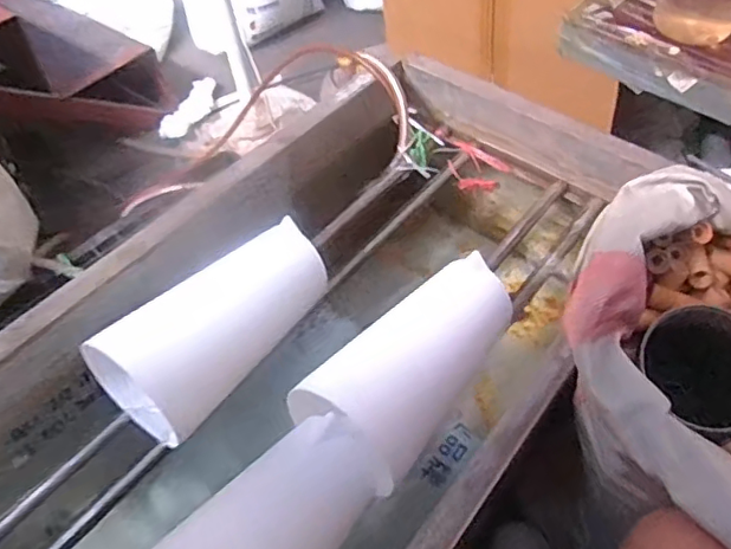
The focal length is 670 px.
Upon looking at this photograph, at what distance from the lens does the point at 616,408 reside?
19.42 inches

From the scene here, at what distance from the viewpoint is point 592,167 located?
2.819 ft

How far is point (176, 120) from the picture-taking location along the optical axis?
163.3 cm

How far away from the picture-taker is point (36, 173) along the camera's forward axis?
161.8 centimetres

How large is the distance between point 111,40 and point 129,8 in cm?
25.7

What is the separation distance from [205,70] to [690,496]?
1766mm

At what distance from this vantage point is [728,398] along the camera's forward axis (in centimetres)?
52.1

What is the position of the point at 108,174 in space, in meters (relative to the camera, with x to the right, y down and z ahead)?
(-0.588, -0.236, 1.620)

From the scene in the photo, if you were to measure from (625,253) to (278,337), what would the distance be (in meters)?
0.375

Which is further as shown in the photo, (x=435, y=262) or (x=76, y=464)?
(x=435, y=262)

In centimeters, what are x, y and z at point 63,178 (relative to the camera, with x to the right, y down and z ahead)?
(-68.8, -22.7, 162.6)

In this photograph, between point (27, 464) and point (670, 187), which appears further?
point (27, 464)

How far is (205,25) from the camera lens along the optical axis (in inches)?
74.22

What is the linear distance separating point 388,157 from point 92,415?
501mm

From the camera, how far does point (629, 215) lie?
1.827ft

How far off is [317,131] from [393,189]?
126 mm

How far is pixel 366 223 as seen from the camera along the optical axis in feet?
2.895

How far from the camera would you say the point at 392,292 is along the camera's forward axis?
109.4 centimetres

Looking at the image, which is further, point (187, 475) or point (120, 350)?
point (187, 475)

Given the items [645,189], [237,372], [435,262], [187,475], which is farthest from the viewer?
[435,262]

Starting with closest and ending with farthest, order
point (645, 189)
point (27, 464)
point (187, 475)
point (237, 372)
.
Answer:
point (645, 189)
point (237, 372)
point (27, 464)
point (187, 475)

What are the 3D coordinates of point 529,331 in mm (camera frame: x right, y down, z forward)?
(251, 86, 996)

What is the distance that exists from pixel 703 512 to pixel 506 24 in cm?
89.0
